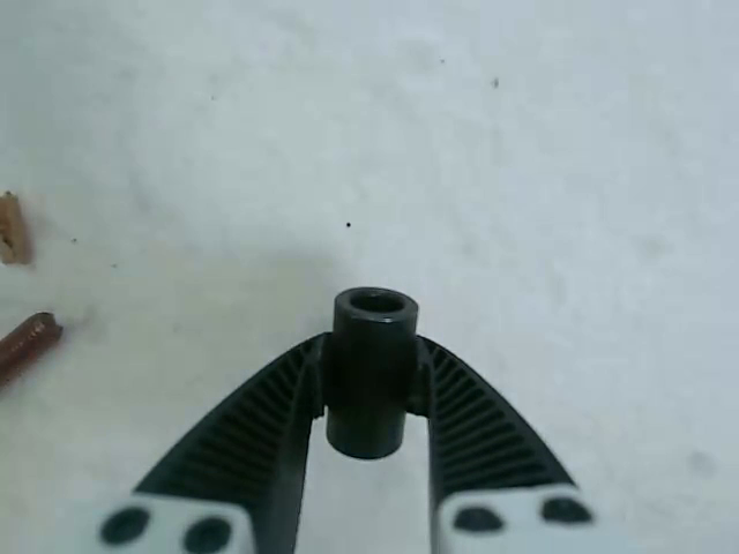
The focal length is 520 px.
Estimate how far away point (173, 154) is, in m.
0.135
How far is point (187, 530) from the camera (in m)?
0.070
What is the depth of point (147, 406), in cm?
15.4
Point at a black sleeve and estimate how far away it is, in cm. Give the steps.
Pixel: (372, 398)
Edge pixels: (364, 458), (385, 288)
Size in pixels = √((385 - 364)² + (458 - 288)²) = 171 px
Actual size ≈ 4.1 cm
Distance from the camera = focal length · actual size / size in pixels = 520 · 4.1 / 171 = 12.5 cm
